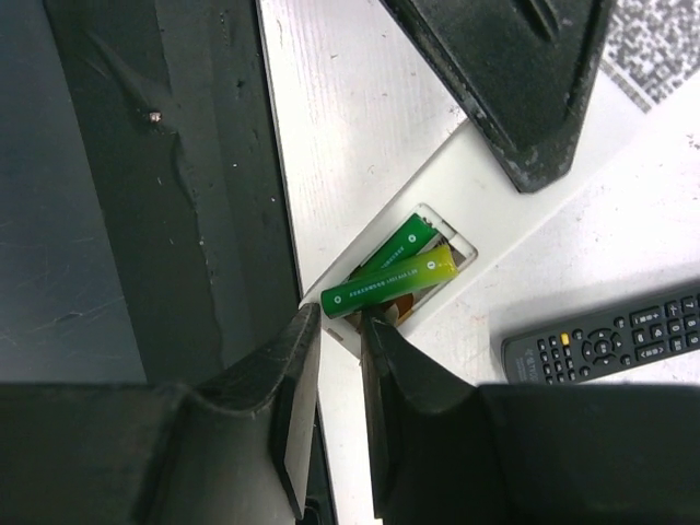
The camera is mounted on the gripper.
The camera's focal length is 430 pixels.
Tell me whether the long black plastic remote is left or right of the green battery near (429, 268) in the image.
right

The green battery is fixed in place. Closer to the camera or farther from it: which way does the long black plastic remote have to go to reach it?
closer

